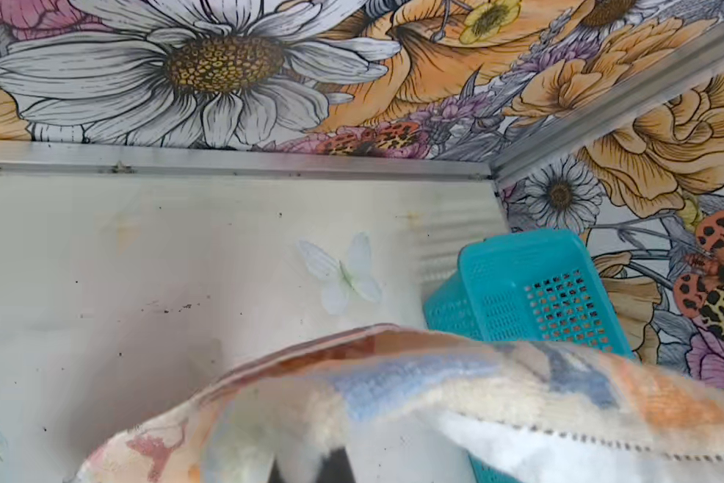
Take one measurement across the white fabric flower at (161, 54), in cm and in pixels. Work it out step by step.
Physical span ≈ 31.8 cm
Opposite edges: (9, 51), (384, 59)
Span in pixels = √((384 − 9)² + (59 − 51)²) = 375 px
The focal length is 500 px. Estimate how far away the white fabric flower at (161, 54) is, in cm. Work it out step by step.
Distance from the camera = focal length × physical span ÷ span in pixels = 500 × 31.8 ÷ 375 = 42.4 cm
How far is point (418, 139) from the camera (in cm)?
69.3
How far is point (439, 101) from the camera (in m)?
0.604
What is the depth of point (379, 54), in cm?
47.7
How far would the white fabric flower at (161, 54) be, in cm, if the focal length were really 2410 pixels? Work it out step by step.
Distance from the camera = focal length × physical span ÷ span in pixels = 2410 × 31.8 ÷ 375 = 204.4 cm
